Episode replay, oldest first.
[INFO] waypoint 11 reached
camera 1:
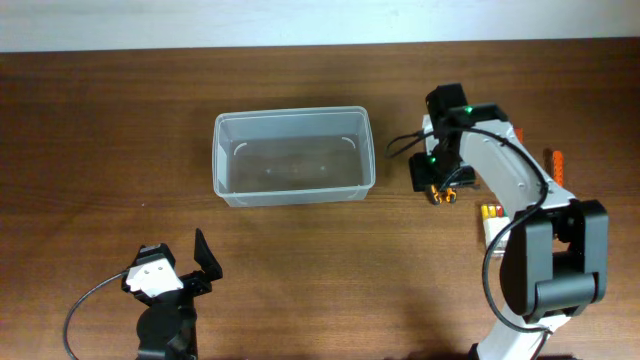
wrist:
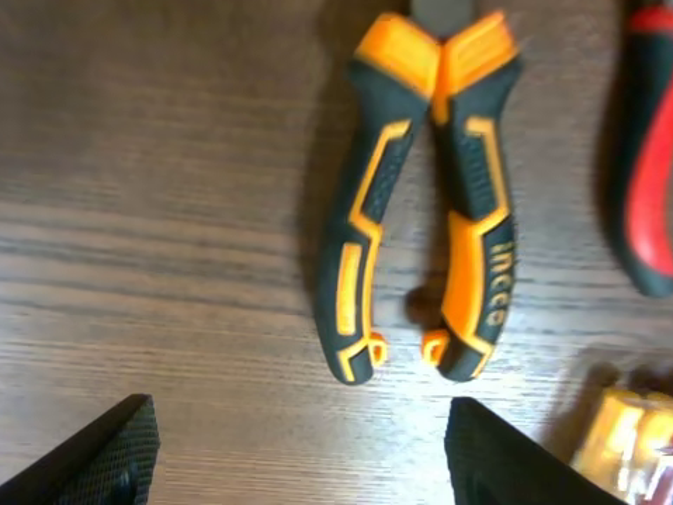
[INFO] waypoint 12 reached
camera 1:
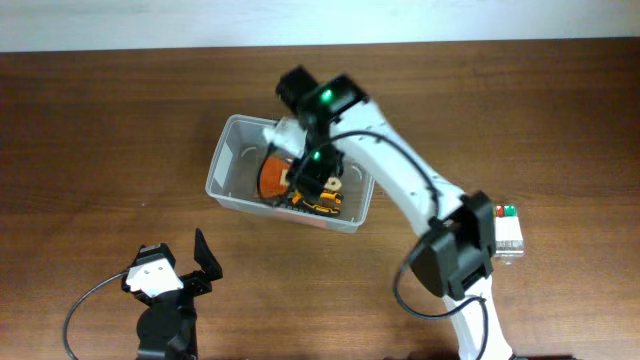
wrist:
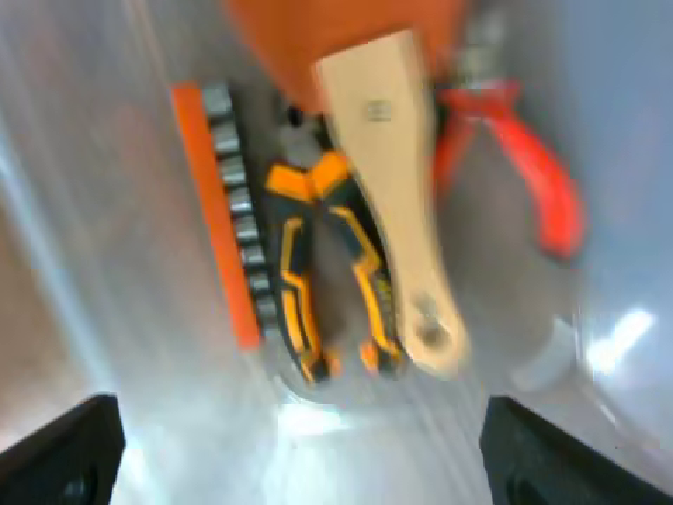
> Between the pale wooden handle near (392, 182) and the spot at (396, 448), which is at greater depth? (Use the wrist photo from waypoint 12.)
the spot at (396, 448)
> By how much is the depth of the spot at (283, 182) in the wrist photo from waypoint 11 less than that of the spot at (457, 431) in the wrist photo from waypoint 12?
0.12 m
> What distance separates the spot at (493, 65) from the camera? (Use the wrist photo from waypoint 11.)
approx. 0.11 m
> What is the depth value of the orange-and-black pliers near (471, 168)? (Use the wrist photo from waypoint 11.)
approx. 0.12 m
